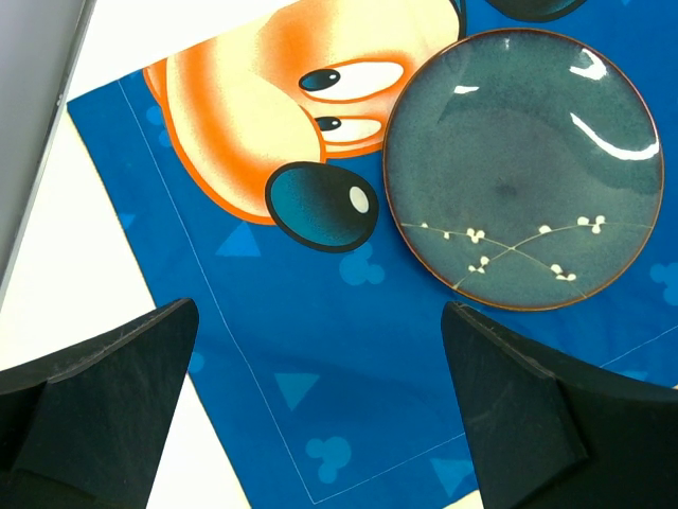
[request] Find the plate. Give the pixel, then the depth in centimeters.
[reply] (524,170), 32.5 centimetres
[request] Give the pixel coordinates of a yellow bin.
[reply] Not in the image.
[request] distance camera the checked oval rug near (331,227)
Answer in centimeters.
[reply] Can't see any checked oval rug.
